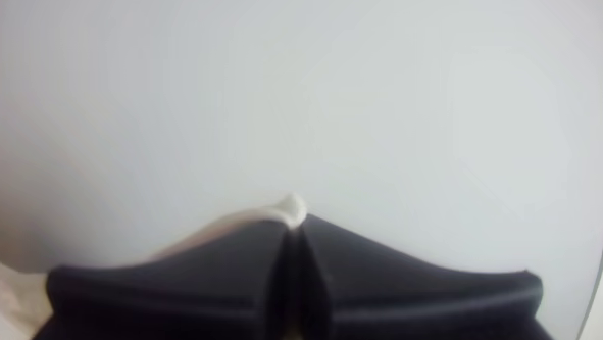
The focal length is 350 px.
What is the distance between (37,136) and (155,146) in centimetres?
27.7

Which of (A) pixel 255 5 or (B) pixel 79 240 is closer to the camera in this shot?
(A) pixel 255 5

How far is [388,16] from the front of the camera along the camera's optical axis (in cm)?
49.1

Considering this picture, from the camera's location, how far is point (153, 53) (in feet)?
1.661

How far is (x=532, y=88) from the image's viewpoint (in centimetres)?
50.6

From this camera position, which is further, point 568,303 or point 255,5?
point 568,303

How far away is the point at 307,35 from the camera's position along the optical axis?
498mm

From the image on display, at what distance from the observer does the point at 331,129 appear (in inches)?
20.60

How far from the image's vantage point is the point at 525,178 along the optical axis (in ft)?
1.759

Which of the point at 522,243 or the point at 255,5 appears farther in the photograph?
the point at 522,243

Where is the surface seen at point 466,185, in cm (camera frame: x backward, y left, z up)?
(-53.7, -27.3, -3.1)

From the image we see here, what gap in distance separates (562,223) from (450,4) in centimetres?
47.4

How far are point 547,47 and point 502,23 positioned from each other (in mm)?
105

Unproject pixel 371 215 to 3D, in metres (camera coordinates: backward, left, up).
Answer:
(-0.547, -0.111, -0.074)

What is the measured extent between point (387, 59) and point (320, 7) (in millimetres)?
129

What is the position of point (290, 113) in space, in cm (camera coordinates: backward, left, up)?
(-52.0, 1.7, 8.4)

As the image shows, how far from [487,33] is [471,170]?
0.230 m

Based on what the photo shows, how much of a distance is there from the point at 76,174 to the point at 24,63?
256 mm

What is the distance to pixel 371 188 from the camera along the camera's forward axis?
1.769 ft

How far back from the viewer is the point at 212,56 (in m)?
0.506

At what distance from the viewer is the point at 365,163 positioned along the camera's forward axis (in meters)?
0.532
